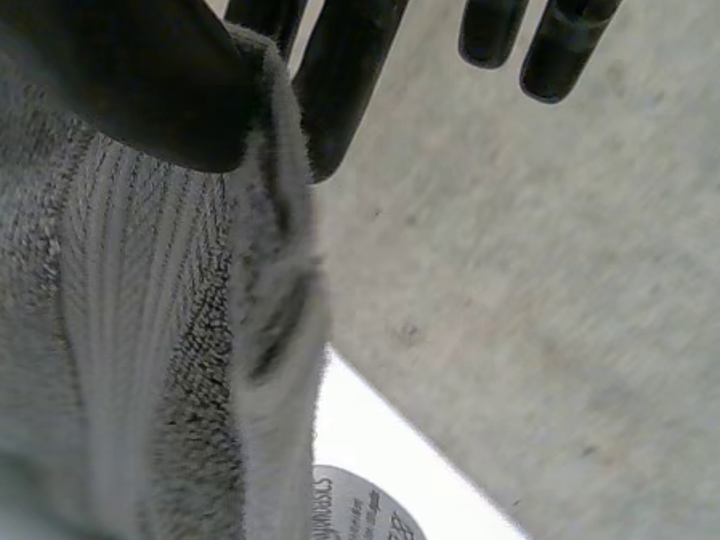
[request] From where this photo was taken, how far away is the spot at pixel (x=581, y=532) (centimeters)?
[reply] Estimated at 63.3 centimetres.
[request] Give me the depth of the spot at pixel (x=470, y=342). Give it in centimeters.
[reply] Its depth is about 66.5 centimetres.
[request] How far away does the spot at pixel (x=438, y=303) sit from the point where this was shot (centimeters)?
[reply] Approximately 67.5 centimetres.
[request] depth of the spot at pixel (x=499, y=537)
Give it in centimeters.
[reply] Approximately 61.8 centimetres.
[request] Report the depth value at the spot at pixel (x=552, y=250). Give it in centimeters.
[reply] I'd estimate 63.4 centimetres.
[request] Straight-line distance, the spot at pixel (x=581, y=532) to the spot at pixel (x=629, y=443) (centimeters)?
[reply] Just about 9.9 centimetres.
[request] The spot at pixel (x=629, y=443) — depth (centimeters)?
[reply] Close to 61.5 centimetres.
